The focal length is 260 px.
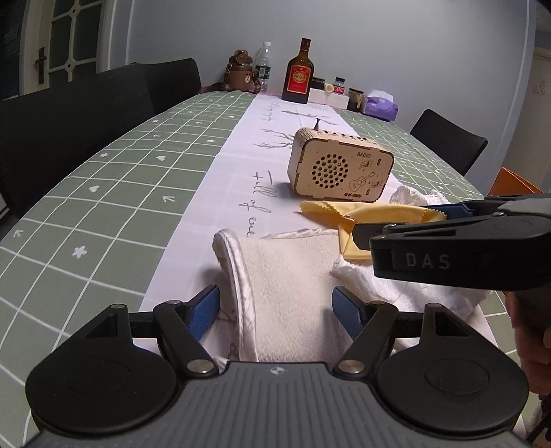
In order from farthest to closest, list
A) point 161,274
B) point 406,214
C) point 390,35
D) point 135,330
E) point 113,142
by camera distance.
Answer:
point 390,35 > point 113,142 > point 406,214 > point 161,274 > point 135,330

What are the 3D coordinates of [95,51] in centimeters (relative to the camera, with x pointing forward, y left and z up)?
(85.7, 95.7, 94.7)

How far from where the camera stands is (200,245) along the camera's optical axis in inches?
7.95

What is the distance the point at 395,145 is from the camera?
0.619 metres

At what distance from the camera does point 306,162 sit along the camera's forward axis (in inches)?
10.26

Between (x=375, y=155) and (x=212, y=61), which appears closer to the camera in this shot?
(x=375, y=155)

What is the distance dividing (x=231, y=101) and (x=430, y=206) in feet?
2.220

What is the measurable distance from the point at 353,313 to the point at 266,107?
70.5cm

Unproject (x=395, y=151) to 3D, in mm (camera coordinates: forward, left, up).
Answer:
(569, -294, 194)

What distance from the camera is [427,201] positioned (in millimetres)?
213

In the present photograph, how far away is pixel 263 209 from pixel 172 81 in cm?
59.9

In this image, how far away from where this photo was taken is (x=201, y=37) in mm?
823

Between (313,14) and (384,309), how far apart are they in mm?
1137

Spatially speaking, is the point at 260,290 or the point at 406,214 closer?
the point at 260,290

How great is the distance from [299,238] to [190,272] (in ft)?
0.313

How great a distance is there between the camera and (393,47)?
0.830 metres

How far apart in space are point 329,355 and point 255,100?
2.649 feet

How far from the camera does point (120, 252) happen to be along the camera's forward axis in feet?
0.582

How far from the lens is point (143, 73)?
0.453m

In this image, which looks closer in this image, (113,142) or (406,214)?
(406,214)

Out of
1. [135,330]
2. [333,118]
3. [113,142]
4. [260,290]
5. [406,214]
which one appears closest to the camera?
[135,330]

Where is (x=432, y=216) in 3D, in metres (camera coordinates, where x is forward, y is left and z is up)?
(0.177, -0.124, 0.010)

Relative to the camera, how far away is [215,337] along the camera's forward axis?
14.1cm
